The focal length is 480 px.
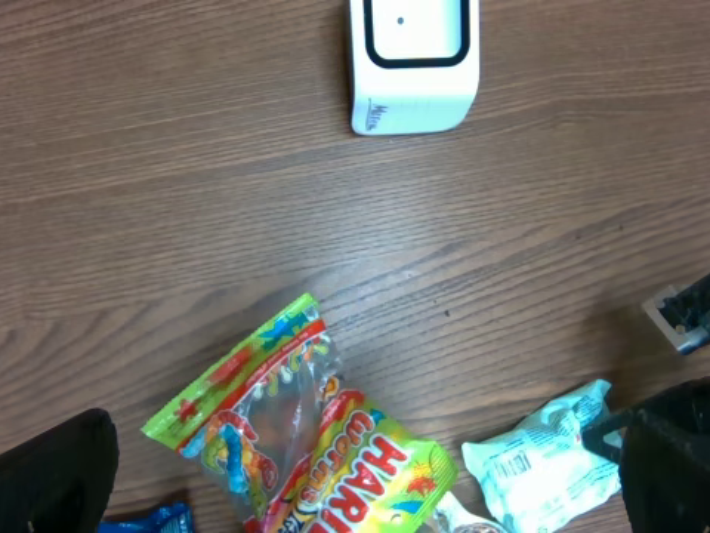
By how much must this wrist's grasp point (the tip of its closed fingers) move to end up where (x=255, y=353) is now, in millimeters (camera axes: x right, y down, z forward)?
(-69, 25, 234)

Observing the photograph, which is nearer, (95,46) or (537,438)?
(537,438)

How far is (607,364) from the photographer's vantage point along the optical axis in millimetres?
376

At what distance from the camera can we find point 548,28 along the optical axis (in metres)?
0.410

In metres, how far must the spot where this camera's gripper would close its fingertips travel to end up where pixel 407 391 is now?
0.272

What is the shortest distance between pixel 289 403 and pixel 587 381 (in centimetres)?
23.3

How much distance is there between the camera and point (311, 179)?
14.65 inches

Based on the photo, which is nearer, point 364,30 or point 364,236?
point 364,30

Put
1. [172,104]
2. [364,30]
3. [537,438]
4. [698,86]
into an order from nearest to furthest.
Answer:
[364,30] → [537,438] → [172,104] → [698,86]

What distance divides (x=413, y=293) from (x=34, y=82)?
32.6cm

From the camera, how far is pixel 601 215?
0.392m

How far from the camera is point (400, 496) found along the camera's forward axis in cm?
28.5

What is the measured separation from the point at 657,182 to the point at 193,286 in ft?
1.272

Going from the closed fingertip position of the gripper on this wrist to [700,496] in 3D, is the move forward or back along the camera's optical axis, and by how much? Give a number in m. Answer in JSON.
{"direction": "back", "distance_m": 0.029}

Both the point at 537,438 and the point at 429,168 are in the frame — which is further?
the point at 429,168

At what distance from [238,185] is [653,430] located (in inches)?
13.03

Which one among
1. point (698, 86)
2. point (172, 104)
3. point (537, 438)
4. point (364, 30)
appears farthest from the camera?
point (698, 86)

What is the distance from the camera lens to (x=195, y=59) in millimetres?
376

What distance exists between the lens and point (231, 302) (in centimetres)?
35.4

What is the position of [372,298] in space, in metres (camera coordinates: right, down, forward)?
(0.013, 0.024, 0.364)

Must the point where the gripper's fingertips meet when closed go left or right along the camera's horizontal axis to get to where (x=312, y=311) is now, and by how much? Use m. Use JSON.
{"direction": "left", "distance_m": 0.030}

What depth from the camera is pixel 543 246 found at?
1.258ft

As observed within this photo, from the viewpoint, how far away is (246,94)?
37.6cm

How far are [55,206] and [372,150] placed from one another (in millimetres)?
238

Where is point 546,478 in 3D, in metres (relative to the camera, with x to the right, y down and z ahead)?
(0.135, 0.149, 0.333)

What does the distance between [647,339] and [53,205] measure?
1.534ft

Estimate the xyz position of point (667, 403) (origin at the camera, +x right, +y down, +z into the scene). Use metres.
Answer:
(0.190, 0.083, 0.286)
